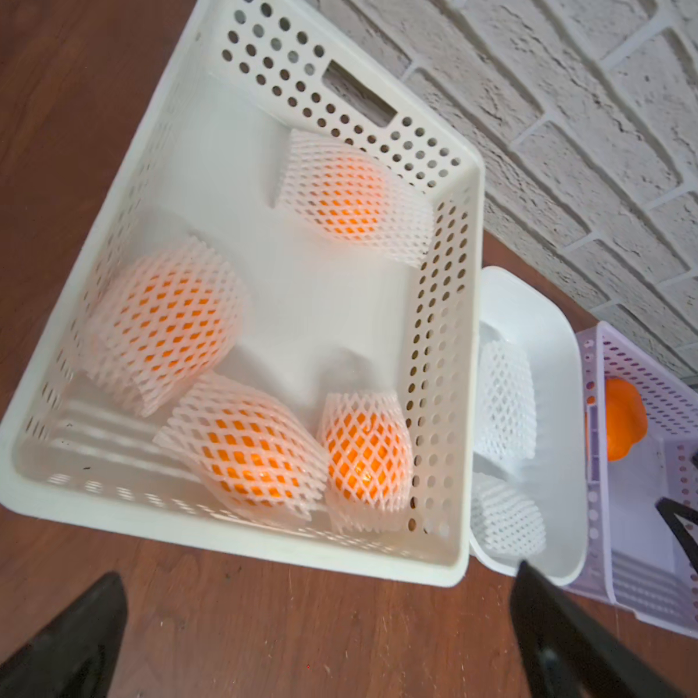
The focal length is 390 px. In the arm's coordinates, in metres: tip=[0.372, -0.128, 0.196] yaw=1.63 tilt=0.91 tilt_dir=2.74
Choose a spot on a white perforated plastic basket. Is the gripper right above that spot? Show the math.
White perforated plastic basket: pixel (230, 537)
Spot straight below the gripper: (212, 542)
Gap right in the picture ≈ 0.008 m
Gap up in the picture ≈ 0.002 m
Picture right, in the arm's axes = (cos(yaw), sin(yaw)) = (cos(1.63), sin(1.63)) = (-0.059, 0.998)
Picture up, in the arm's axes = (-sin(yaw), cos(yaw)) = (-0.998, -0.059)
Move = gap right × picture right + gap up × picture up = 0.008 × (-0.059, 0.998) + 0.002 × (-0.998, -0.059) = (-0.002, 0.008) m
Goal = tip + move = (0.372, -0.128) + (-0.002, 0.008) = (0.370, -0.120) m
Length of the move = √((-0.002)² + 0.008²) = 0.008 m
Lined up (within 0.02 m)? 0.008 < 0.02, so yes
